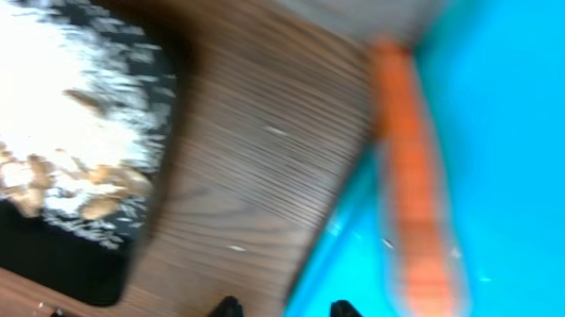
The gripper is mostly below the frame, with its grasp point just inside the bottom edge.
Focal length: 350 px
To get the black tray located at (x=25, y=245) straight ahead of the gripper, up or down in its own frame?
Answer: down
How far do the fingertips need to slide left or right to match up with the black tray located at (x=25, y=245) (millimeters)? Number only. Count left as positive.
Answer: 183
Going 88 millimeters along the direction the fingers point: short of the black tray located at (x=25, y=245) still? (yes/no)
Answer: Yes
